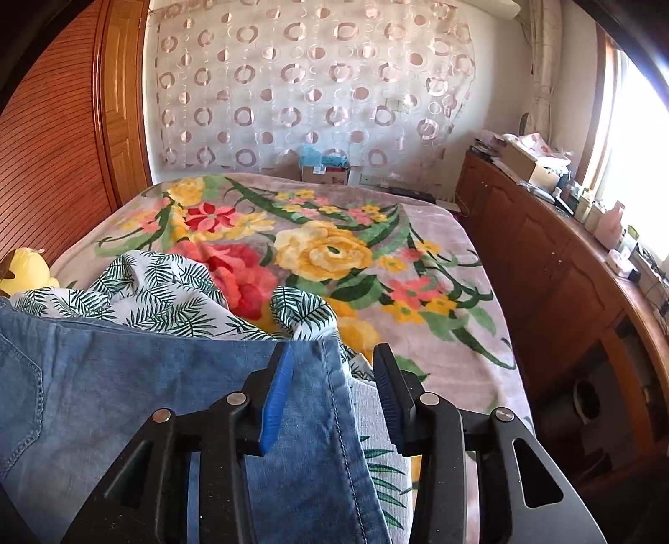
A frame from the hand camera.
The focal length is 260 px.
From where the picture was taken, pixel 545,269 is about 83.7 cm away.
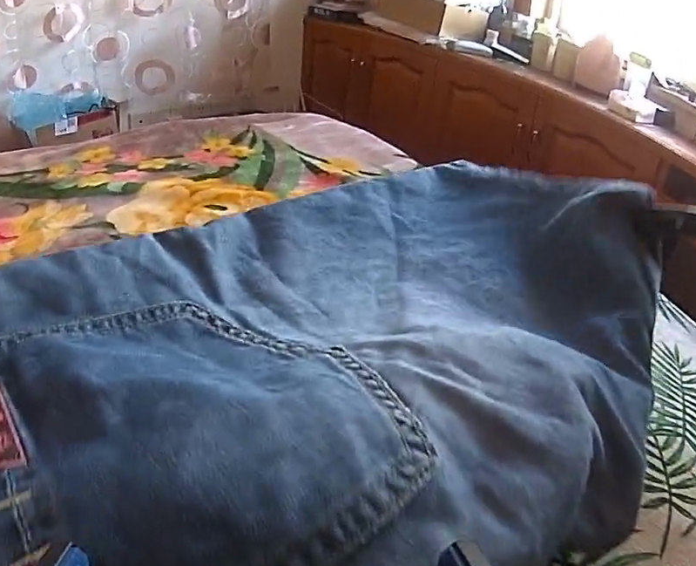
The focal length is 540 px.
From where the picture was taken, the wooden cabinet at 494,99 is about 149.5 cm away.
